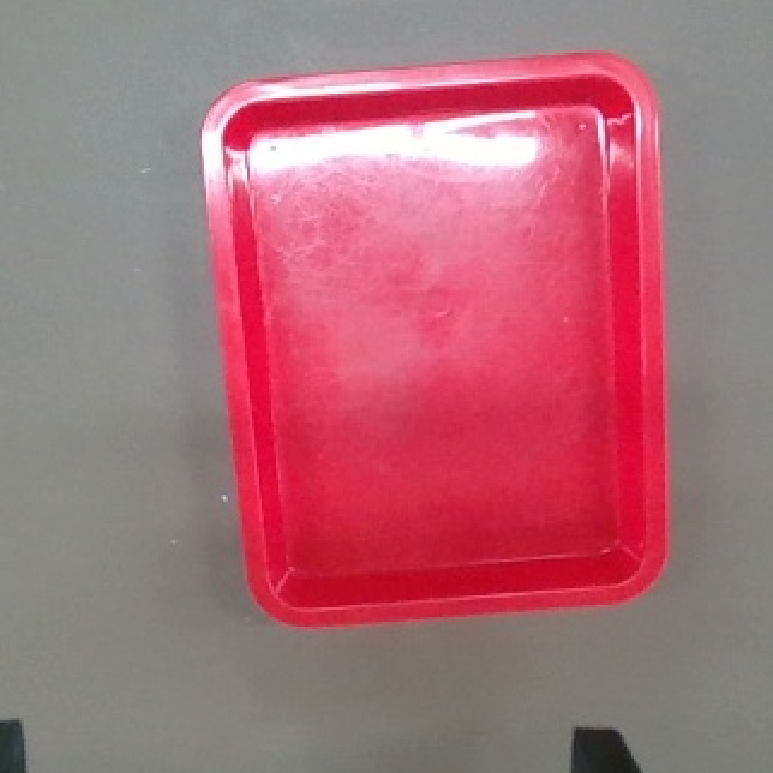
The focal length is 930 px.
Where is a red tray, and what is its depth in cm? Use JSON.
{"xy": [433, 332], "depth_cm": 58.3}
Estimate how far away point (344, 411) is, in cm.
59.2
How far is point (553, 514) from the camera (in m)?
0.604
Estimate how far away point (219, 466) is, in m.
0.600
